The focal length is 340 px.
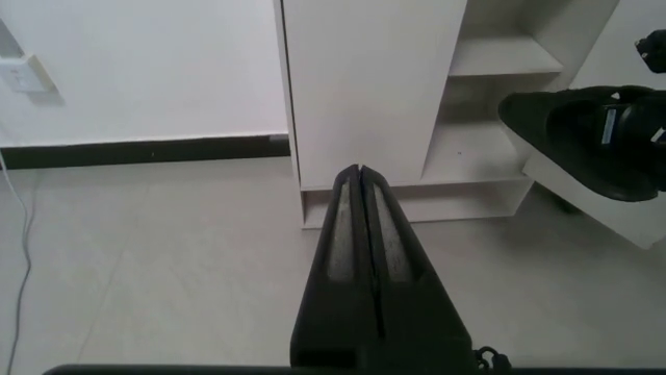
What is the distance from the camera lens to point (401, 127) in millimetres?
527

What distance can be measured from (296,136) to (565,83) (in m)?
0.43

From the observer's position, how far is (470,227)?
0.72m

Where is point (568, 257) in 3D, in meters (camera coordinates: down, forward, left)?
(0.135, 0.682, -0.487)

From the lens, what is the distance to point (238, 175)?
790 millimetres

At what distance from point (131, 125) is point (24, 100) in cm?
20.1

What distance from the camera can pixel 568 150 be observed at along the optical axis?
323 mm

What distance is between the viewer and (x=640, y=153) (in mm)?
302

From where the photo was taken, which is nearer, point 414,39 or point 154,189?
point 414,39

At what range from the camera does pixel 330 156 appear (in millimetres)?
554

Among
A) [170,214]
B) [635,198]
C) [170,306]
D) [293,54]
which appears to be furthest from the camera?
[170,214]

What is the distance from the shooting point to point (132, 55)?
64.6 centimetres

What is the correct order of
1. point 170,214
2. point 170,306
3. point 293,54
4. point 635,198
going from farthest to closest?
point 170,214 → point 170,306 → point 293,54 → point 635,198

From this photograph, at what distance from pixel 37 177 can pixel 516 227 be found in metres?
1.09

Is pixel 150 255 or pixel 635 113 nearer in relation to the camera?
pixel 635 113

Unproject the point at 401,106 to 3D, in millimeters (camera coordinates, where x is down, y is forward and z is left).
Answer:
(-125, 500, -104)

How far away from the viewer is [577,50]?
0.50 m

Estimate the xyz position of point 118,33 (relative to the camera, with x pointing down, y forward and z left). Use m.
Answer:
(-0.290, 0.617, 0.391)

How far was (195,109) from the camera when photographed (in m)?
0.73

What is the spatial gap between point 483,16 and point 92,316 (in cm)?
90.3

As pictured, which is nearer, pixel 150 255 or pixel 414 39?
pixel 414 39

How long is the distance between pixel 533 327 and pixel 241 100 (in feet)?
2.35

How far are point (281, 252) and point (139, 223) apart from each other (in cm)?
31.2
